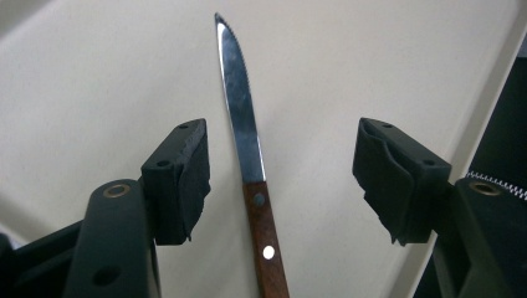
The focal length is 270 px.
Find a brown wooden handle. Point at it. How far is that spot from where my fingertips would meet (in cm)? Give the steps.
Where the fingertips would meet: pixel (287, 153), depth ≈ 11.2 cm
Brown wooden handle: pixel (266, 247), depth ≈ 14.7 cm
Forward = object depth - fingertip depth = 14.7 - 11.2 = 3.5 cm
Right of the fingertips ≈ -0.8 cm
Down from the fingertips ≈ 5.2 cm
Straight-line distance = √(forward² + right² + down²) = √(3.5² + (-0.8)² + 5.2²) = 6.3 cm
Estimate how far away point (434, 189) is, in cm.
7.5
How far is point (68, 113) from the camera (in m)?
0.138
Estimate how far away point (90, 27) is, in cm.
14.9
